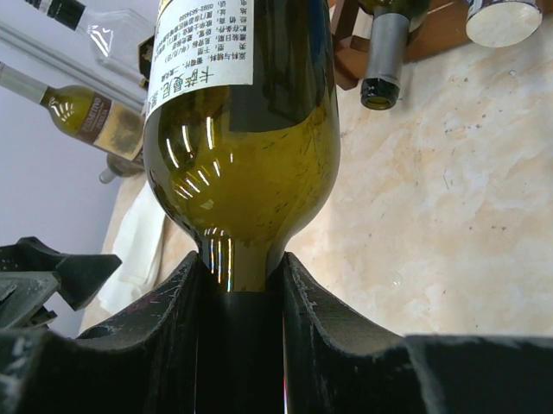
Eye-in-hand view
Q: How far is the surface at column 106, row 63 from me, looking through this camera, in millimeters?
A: Roughly 398 mm.
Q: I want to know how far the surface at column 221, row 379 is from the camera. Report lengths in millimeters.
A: Roughly 106 mm.
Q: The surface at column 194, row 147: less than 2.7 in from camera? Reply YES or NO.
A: NO.
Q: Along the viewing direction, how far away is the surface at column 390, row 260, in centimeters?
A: Roughly 27.1 cm.
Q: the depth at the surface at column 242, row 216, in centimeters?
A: Roughly 11.6 cm.
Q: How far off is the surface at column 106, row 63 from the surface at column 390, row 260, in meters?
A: Roughly 0.355 m.
